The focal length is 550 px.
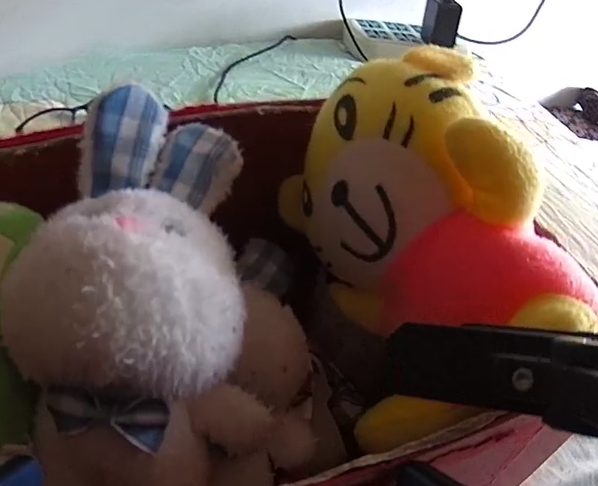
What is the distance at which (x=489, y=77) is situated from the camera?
28.69 inches

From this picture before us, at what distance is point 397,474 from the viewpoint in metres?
0.141

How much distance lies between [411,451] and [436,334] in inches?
1.53

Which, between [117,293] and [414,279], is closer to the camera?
[117,293]

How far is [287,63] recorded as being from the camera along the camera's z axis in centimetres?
64.0

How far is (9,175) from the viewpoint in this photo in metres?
0.226

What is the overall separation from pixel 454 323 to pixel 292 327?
0.068 m

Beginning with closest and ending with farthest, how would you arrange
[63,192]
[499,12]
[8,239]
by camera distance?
[8,239] → [63,192] → [499,12]

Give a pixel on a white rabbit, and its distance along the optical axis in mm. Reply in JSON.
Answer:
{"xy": [133, 296], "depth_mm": 143}

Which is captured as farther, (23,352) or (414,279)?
(414,279)

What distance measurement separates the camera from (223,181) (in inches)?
8.43

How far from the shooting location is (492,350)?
0.115m

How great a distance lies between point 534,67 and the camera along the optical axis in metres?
0.944

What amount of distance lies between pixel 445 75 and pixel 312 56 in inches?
18.72

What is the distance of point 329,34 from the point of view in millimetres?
729

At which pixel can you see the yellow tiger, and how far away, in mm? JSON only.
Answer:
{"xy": [422, 192], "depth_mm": 208}

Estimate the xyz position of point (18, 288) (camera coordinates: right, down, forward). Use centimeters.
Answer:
(-8.3, 1.2, 14.8)

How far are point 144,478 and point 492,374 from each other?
0.117 meters

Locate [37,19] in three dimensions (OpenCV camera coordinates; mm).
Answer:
(-284, -267, 539)
